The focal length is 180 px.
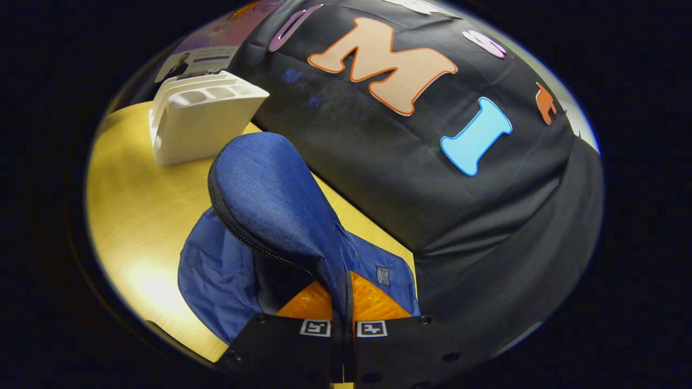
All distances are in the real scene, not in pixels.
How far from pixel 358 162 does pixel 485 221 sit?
1.694 feet

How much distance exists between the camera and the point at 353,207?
1.853ft

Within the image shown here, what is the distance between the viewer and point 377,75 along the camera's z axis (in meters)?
0.367

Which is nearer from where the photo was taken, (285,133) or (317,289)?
(317,289)

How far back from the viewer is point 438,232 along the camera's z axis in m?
0.535

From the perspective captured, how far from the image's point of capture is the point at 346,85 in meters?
0.410

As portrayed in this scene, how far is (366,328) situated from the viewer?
0.202 feet

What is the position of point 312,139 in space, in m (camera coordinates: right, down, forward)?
(-0.111, -0.218, 0.519)

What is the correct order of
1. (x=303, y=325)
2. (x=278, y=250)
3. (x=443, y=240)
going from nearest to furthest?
(x=303, y=325)
(x=278, y=250)
(x=443, y=240)

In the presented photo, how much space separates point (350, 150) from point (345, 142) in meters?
0.030

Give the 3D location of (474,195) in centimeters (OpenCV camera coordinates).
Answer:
(41.3, -1.3, 45.3)

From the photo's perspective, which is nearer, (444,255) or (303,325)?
(303,325)

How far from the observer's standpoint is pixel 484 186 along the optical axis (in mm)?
432

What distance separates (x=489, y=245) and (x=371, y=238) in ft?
1.695

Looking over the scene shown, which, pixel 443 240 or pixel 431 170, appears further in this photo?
pixel 443 240

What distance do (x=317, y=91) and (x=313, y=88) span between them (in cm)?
1.6

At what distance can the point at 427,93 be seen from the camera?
1.203 ft

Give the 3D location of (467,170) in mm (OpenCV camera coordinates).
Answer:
(367, -98, 431)

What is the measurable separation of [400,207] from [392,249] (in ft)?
0.511

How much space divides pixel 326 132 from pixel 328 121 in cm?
4.0

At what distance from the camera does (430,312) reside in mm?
603

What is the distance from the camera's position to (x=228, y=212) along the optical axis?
0.272 feet

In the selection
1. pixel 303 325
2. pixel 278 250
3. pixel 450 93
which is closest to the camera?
pixel 303 325
